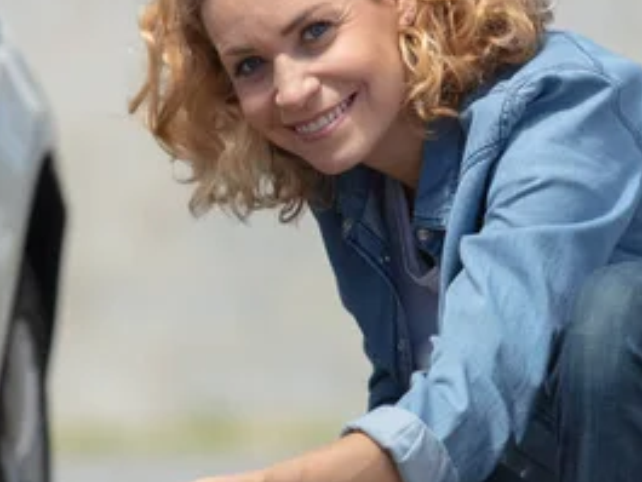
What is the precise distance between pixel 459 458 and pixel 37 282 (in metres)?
2.39

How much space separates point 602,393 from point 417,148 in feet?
1.66

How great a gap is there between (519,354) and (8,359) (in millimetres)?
2021

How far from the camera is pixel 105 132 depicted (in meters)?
14.9

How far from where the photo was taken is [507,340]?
3763mm

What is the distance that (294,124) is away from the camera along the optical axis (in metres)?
4.15

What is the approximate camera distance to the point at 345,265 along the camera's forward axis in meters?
4.41

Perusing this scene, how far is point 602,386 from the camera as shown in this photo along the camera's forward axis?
12.3 ft

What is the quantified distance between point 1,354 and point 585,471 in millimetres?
1811

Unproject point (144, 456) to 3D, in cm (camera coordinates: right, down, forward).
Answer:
(-51, 62, 1283)

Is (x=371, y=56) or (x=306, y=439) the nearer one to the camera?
(x=371, y=56)

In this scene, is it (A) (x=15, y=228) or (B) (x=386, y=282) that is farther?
(A) (x=15, y=228)

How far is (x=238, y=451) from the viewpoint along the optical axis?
43.0 ft

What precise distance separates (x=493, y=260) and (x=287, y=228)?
10803mm

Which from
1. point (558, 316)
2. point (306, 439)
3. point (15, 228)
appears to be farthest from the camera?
point (306, 439)

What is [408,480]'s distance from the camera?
3.69 meters

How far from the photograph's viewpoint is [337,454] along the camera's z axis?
3.67 metres

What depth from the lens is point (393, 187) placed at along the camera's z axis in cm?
429

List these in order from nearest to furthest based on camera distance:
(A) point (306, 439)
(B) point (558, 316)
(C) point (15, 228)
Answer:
(B) point (558, 316) < (C) point (15, 228) < (A) point (306, 439)

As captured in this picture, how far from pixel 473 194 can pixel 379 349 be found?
412 mm

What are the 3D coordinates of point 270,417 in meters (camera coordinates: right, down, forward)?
(-0.17, 0.58, 14.58)

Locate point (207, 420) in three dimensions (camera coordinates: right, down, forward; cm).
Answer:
(-37, 59, 1462)

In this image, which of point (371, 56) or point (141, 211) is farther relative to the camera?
point (141, 211)
